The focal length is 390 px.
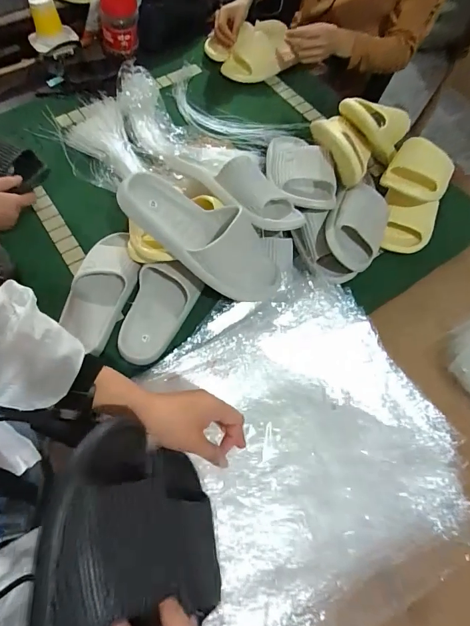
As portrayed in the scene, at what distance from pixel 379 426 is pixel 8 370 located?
0.484m

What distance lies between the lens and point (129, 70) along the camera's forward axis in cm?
80.5

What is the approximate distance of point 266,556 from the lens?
1.601ft

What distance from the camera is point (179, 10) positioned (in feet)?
3.086

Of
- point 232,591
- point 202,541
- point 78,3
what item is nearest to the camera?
point 202,541

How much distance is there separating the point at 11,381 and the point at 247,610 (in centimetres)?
37.5

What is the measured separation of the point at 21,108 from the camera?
79.2 cm

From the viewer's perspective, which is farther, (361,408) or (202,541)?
(361,408)

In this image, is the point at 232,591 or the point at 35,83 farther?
the point at 35,83

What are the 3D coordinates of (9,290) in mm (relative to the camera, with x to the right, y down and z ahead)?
(-215, -22, 338)

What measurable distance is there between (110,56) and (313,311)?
0.777 m

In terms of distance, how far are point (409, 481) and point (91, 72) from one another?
39.57 inches

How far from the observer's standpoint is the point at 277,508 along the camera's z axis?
0.515 m

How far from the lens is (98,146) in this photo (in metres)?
0.764

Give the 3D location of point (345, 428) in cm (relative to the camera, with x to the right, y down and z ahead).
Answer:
(14.6, 15.9, 57.0)

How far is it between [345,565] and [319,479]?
0.095m

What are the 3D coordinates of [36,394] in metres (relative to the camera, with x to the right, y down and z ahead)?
(-0.186, 0.075, 0.338)

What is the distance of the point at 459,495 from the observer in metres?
0.548

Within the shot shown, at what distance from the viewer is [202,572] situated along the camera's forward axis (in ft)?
1.097

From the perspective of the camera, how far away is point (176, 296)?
646 millimetres

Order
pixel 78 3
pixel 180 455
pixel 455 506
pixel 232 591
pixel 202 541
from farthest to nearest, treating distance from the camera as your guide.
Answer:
pixel 78 3 > pixel 455 506 > pixel 232 591 > pixel 180 455 > pixel 202 541

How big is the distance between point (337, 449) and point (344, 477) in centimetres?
3.5

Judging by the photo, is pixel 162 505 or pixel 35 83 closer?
pixel 162 505
